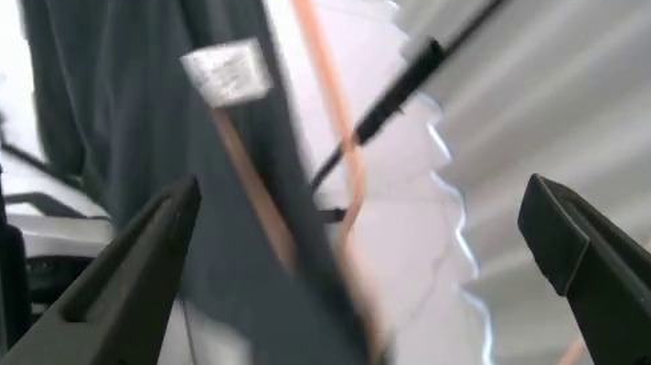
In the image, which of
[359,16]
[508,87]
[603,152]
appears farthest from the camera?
[359,16]

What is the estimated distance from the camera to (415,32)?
1678 millimetres

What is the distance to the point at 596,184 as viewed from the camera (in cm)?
107.7

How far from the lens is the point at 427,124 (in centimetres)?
166.3

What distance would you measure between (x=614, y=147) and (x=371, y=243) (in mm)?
699

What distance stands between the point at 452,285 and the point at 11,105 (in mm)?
1372

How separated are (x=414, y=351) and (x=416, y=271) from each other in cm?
24.9

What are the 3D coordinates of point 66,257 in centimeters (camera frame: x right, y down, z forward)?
(-48.3, 14.0, 79.9)

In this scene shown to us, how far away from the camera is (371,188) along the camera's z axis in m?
1.45

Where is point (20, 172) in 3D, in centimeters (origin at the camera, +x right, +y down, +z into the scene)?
(-74.4, -2.4, 105.5)

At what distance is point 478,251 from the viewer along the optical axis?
4.757 feet

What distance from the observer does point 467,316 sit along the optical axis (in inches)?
54.42

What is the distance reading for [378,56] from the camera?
1.71 metres

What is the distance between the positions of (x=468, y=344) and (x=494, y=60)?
3.005 feet

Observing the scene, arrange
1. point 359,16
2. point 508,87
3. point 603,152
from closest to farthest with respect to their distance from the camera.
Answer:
1. point 603,152
2. point 508,87
3. point 359,16

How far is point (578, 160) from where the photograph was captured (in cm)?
113.4

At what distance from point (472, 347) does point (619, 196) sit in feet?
2.06

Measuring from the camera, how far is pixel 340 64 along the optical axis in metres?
1.62

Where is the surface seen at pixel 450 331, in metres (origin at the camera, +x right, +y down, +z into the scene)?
(0.393, 0.467, 1.335)

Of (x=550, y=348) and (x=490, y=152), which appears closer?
(x=550, y=348)

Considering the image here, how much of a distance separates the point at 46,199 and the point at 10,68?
397 mm

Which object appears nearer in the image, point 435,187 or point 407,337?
point 407,337
